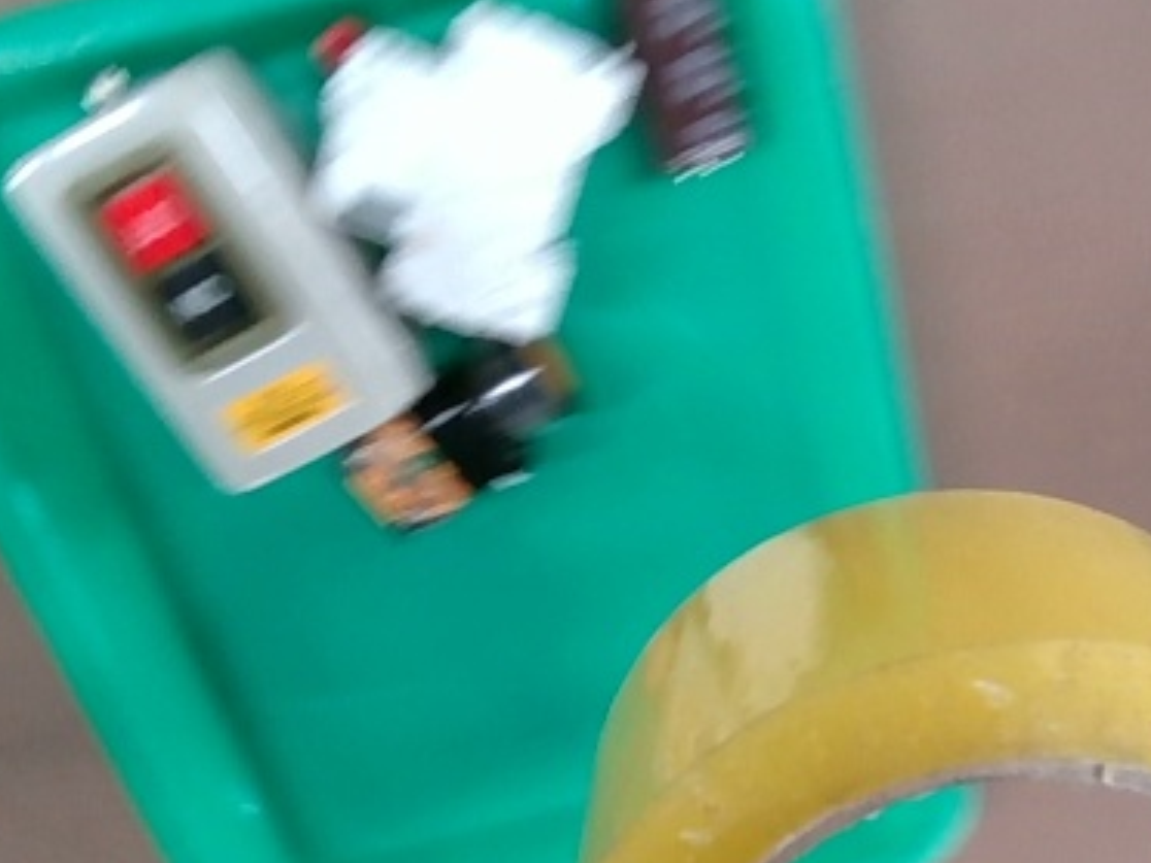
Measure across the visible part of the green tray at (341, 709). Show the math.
Real size ≈ 26.3 cm
Opposite edges: (6, 563), (891, 328)
Size in the image = √((891 − 6)² + (563 − 328)²) = 916 px
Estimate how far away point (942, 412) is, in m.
0.383
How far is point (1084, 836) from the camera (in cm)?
46.1
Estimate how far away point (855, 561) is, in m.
0.148
